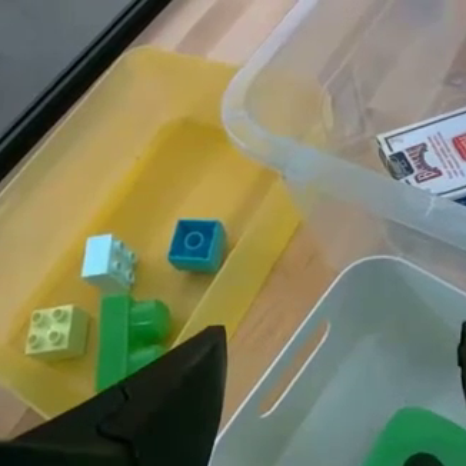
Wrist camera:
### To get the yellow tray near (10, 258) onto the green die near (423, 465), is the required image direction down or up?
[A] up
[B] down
B

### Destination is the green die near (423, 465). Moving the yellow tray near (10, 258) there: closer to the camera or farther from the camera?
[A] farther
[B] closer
B

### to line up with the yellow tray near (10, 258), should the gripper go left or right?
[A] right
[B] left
B

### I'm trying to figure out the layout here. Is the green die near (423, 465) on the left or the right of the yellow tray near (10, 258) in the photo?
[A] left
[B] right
B

